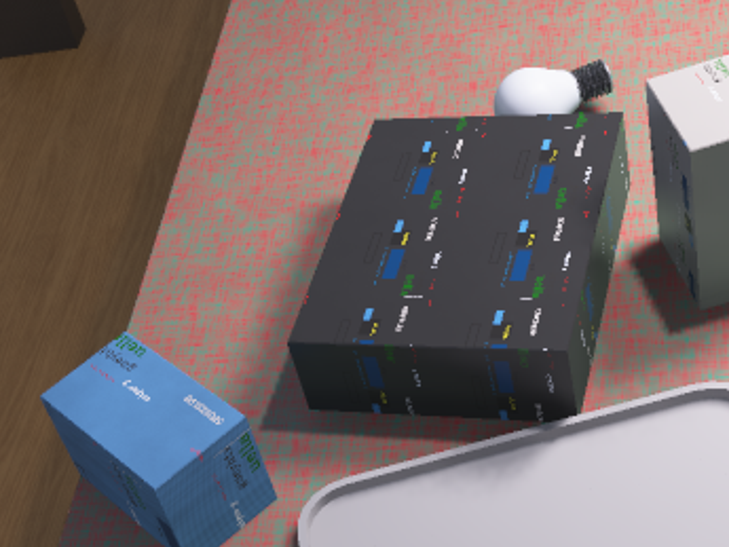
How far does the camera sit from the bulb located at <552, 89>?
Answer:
~107.1 cm
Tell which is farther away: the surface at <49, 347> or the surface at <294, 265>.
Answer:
the surface at <49, 347>
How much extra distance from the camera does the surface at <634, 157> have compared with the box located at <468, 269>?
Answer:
~14.3 cm
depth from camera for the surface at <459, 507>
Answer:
~86.1 cm
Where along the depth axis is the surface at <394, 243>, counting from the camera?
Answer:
~95.5 cm
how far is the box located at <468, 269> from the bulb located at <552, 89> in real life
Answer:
~20.4 cm
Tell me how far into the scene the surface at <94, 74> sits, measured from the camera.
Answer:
~259.3 cm
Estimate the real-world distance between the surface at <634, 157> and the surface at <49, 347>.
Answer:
~121.0 cm
